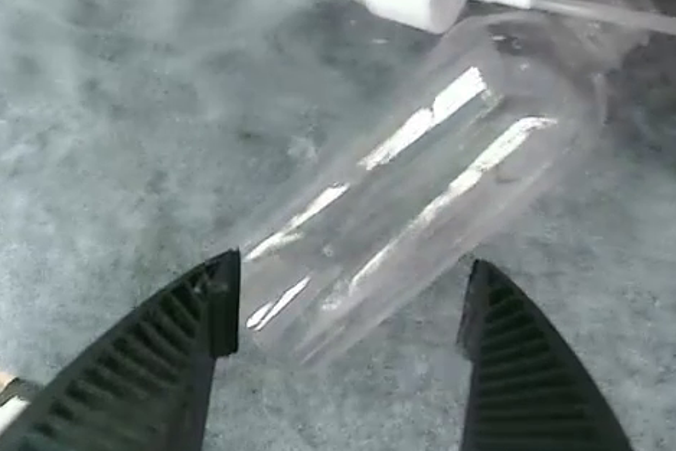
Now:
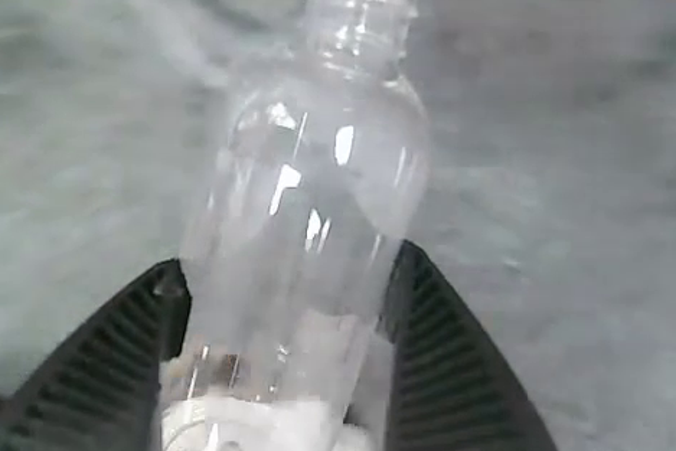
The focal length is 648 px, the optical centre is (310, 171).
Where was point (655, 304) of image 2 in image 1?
out of view
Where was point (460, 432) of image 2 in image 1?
on the gripper
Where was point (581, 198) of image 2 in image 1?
out of view
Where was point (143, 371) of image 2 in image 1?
on the gripper
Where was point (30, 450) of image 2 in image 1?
on the gripper
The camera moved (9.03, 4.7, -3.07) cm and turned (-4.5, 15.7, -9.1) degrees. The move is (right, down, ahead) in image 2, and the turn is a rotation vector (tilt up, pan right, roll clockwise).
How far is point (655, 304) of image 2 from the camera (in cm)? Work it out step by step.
Same point in image 1: out of view, so can't triangulate
Depth by eye ≈ 24.0 cm
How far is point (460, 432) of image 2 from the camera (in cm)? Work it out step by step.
Same point in image 1: it moves with the camera, so can't triangulate
Depth by eye ≈ 8.8 cm
